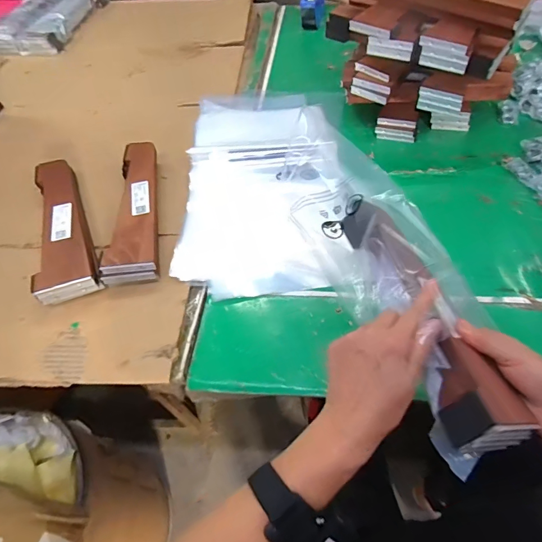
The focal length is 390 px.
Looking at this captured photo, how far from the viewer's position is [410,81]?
2.432 feet

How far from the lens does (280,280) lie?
2.054 feet

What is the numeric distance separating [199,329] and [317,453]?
1.003 feet

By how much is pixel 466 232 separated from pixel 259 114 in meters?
0.510

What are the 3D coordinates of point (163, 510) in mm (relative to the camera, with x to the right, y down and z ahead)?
(-246, 558, 990)

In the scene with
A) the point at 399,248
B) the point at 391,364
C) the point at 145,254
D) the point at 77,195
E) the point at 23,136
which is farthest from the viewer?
the point at 23,136

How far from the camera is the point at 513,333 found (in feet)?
1.799

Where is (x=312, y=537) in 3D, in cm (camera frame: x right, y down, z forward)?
(3.6, 21.8, 33.4)

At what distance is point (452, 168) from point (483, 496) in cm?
52.7

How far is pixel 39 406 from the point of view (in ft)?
3.393

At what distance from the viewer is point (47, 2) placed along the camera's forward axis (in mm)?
1130

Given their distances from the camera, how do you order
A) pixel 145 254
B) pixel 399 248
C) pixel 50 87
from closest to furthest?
pixel 399 248, pixel 145 254, pixel 50 87

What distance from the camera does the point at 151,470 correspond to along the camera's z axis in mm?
1001

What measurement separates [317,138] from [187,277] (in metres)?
0.300

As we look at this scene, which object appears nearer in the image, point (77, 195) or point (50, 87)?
point (77, 195)

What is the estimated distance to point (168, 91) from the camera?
0.909 metres

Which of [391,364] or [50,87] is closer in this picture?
[391,364]

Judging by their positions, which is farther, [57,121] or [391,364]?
[57,121]

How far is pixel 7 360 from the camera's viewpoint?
1.974 ft

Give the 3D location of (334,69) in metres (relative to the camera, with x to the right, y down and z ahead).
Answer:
(0.158, -0.498, 0.929)

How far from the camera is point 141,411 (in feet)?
3.686

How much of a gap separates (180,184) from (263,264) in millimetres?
253

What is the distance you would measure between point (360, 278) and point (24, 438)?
721 millimetres
